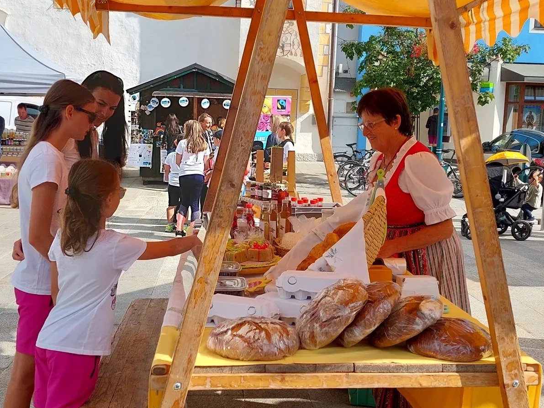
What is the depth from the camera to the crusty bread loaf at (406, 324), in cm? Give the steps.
Edge pixels: (369, 342), (438, 297)
Physical size across the view ≈ 23.9 cm
Size in pixels = √((438 - 369)² + (342 - 297)²) = 82 px
Focal length ≈ 610 px
Depth = focal length × physical size / size in pixels = 610 × 23.9 / 82 = 177.8 cm
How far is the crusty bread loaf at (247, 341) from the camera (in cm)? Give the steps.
Edge pixels: (206, 339), (299, 339)
Physical size across the view ≈ 26.5 cm
Size in pixels = 299 - 206 = 93 px
Depth = focal length × physical size / size in pixels = 610 × 26.5 / 93 = 173.8 cm
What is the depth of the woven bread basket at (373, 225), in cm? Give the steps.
Edge pixels: (382, 194), (369, 265)
Physical size across the view ≈ 26.9 cm
Size in pixels = √((382 - 369)² + (265 - 194)²) = 72 px
Depth = focal length × physical size / size in pixels = 610 × 26.9 / 72 = 227.9 cm
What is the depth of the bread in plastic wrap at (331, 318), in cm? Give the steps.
Edge pixels: (362, 282), (300, 346)
Physical size across the view ≈ 25.8 cm
Size in pixels = √((362 - 300)² + (346 - 282)²) = 89 px
Depth = focal length × physical size / size in pixels = 610 × 25.8 / 89 = 176.8 cm
